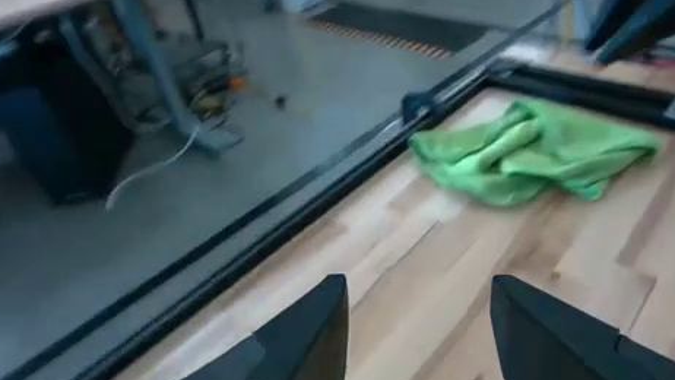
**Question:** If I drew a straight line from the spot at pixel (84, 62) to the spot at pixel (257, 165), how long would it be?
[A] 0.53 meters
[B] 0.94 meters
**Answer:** [B] 0.94 meters

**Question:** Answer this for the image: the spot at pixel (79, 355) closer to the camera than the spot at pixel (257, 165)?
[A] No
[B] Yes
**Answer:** [B] Yes

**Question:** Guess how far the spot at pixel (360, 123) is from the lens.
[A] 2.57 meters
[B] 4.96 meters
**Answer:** [A] 2.57 meters

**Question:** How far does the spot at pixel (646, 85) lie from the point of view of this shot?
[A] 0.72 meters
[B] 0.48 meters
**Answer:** [A] 0.72 meters

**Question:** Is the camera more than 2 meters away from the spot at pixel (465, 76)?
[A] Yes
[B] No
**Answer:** [A] Yes

